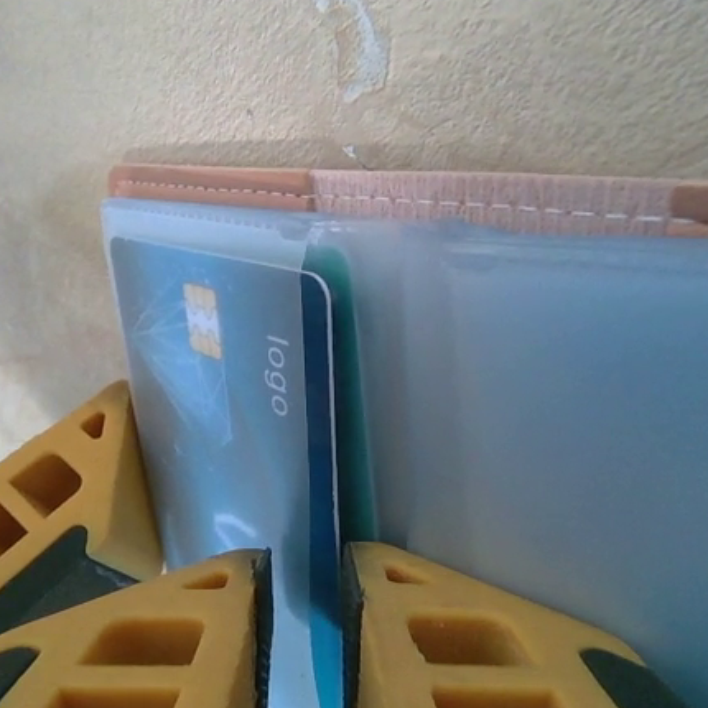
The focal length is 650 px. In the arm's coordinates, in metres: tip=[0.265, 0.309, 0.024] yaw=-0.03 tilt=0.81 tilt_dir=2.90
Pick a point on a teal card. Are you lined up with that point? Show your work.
Teal card: at (346, 395)
Where the gripper would land, going straight down: (316, 569)
Error right in the picture ≈ 0.004 m
Error up in the picture ≈ 0.028 m
Picture right, in the arm's axes = (cos(yaw), sin(yaw)) = (cos(-0.03), sin(-0.03)) = (1.000, -0.030)
Picture up, in the arm's axes = (-sin(yaw), cos(yaw)) = (0.030, 1.000)
Move = error right * picture right + error up * picture up = 0.004 * (1.000, -0.030) + 0.028 * (0.030, 1.000) = (0.005, 0.028) m
Target = tip + move = (0.265, 0.309) + (0.005, 0.028) = (0.270, 0.337) m
Distance to move = sqrt(0.005^2 + 0.028^2) = 0.028 m
Lined up (within 0.02 m)? 0.028 >= 0.02, so no
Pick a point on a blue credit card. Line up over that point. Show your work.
Blue credit card: at (228, 427)
Where the gripper would land, going straight down: (316, 569)
Error right in the picture ≈ -0.019 m
Error up in the picture ≈ 0.017 m
Picture right, in the arm's axes = (cos(yaw), sin(yaw)) = (cos(-0.03), sin(-0.03)) = (1.000, -0.030)
Picture up, in the arm's axes = (-sin(yaw), cos(yaw)) = (0.030, 1.000)
Move = error right * picture right + error up * picture up = -0.019 * (1.000, -0.030) + 0.017 * (0.030, 1.000) = (-0.018, 0.018) m
Target = tip + move = (0.265, 0.309) + (-0.018, 0.018) = (0.247, 0.327) m
Distance to move = sqrt((-0.018)^2 + 0.018^2) = 0.025 m
Lined up before moving (within 0.02 m)? 0.025 >= 0.02, so no
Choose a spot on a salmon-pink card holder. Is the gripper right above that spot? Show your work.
Salmon-pink card holder: at (489, 195)
Where the gripper would land, going straight down: (316, 569)
Error right in the picture ≈ 0.019 m
Error up in the picture ≈ 0.055 m
Picture right, in the arm's axes = (cos(yaw), sin(yaw)) = (cos(-0.03), sin(-0.03)) = (1.000, -0.030)
Picture up, in the arm's axes = (-sin(yaw), cos(yaw)) = (0.030, 1.000)
Move = error right * picture right + error up * picture up = 0.019 * (1.000, -0.030) + 0.055 * (0.030, 1.000) = (0.021, 0.054) m
Target = tip + move = (0.265, 0.309) + (0.021, 0.054) = (0.286, 0.363) m
Distance to move = sqrt(0.021^2 + 0.054^2) = 0.058 m
Lined up (within 0.02 m)? 0.058 >= 0.02, so no
